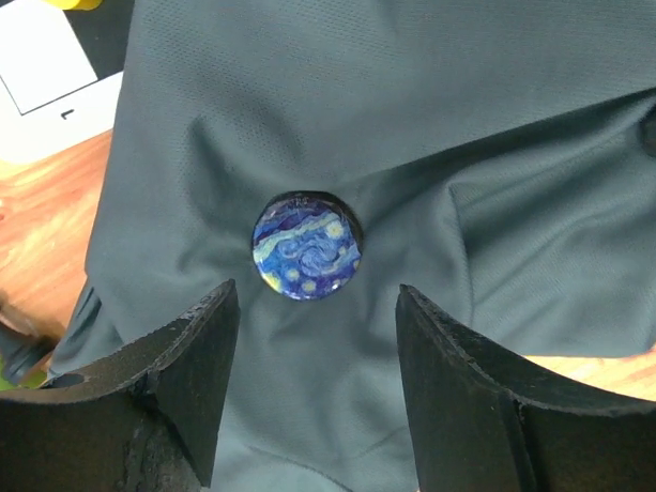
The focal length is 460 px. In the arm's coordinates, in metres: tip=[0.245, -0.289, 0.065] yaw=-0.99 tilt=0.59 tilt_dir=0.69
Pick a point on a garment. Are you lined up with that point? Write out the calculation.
Garment: pixel (443, 98)
Spot straight below the gripper: (322, 261)
Gap right in the picture ≈ 0.037 m
Gap up in the picture ≈ 0.060 m
Picture right, in the arm's axes = (cos(yaw), sin(yaw)) = (cos(-0.99), sin(-0.99)) = (0.549, -0.836)
Picture up, in the arm's axes = (-sin(yaw), cos(yaw)) = (0.836, 0.549)
Move = gap right × picture right + gap up × picture up = 0.037 × (0.549, -0.836) + 0.060 × (0.836, 0.549) = (0.070, 0.002) m
Goal = tip + move = (0.245, -0.289) + (0.070, 0.002) = (0.315, -0.287) m
Distance to move = √(0.070² + 0.002²) = 0.070 m
Lined up (within 0.02 m)? 0.070 ≥ 0.02, so no
